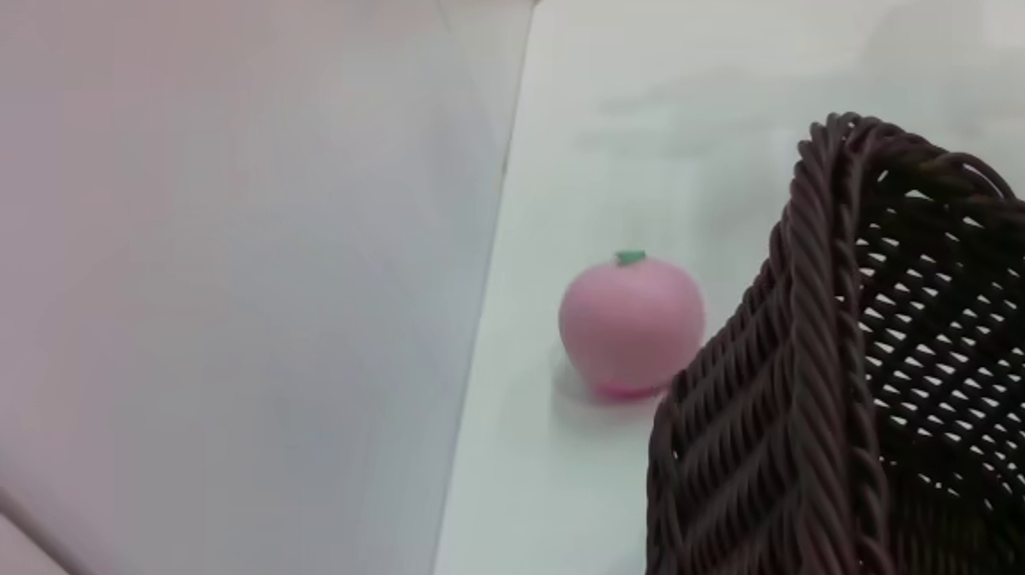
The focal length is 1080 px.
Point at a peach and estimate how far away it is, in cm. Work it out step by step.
Pixel: (629, 329)
Edges: (569, 359), (701, 293)
Span in the image = √((701 − 569)² + (359 − 293)²) = 148 px
Real span ≈ 6.4 cm
Distance = focal length × real span / span in the image = 1080 × 6.4 / 148 = 46.7 cm
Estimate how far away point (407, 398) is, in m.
0.45
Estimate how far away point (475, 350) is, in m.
0.54
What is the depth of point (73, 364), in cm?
25.8
